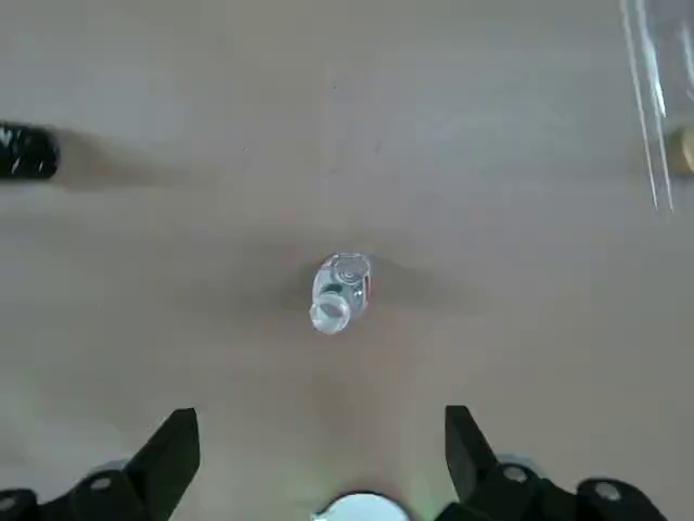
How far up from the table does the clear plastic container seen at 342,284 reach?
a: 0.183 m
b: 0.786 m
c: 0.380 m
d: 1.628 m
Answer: a
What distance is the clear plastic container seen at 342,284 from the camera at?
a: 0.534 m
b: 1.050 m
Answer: a
